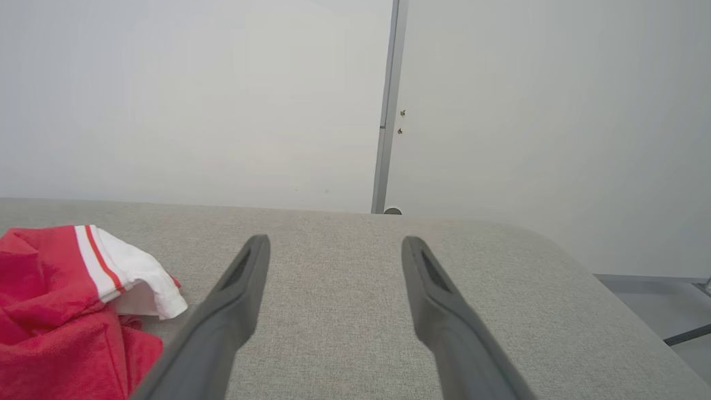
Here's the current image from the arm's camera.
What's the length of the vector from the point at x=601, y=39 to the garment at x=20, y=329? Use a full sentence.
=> The vector from the point at x=601, y=39 to the garment at x=20, y=329 has a length of 90.3 cm.
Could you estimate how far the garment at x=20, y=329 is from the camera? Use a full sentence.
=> In this image, the depth of the garment at x=20, y=329 is roughly 16.5 cm.
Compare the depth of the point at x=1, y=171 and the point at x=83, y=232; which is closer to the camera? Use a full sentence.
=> Comparing the point at x=1, y=171 and the point at x=83, y=232, the smaller distance from the camera belongs to the point at x=83, y=232.
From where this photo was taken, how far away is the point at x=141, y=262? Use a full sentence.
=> The point at x=141, y=262 has a depth from the camera of 23.9 cm.
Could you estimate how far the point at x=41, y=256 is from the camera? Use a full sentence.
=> Looking through the camera, the point at x=41, y=256 is about 20.7 cm away.
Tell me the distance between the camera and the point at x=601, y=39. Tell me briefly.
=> The depth at the point at x=601, y=39 is 65.3 cm.
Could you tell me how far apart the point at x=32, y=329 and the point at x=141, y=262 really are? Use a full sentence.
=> Between the point at x=32, y=329 and the point at x=141, y=262, the distance is 7.7 cm.
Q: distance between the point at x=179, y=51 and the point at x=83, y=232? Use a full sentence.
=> The segment joining the point at x=179, y=51 and the point at x=83, y=232 has a length of 43.2 cm.
